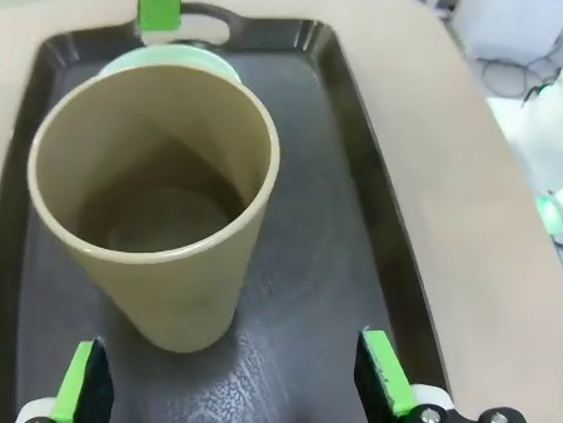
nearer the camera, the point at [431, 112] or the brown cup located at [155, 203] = brown cup located at [155, 203]
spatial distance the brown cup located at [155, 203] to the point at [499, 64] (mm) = 2221
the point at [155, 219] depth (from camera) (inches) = 9.4
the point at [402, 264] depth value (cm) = 30.0
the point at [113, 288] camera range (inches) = 6.1
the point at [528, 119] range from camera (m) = 0.562
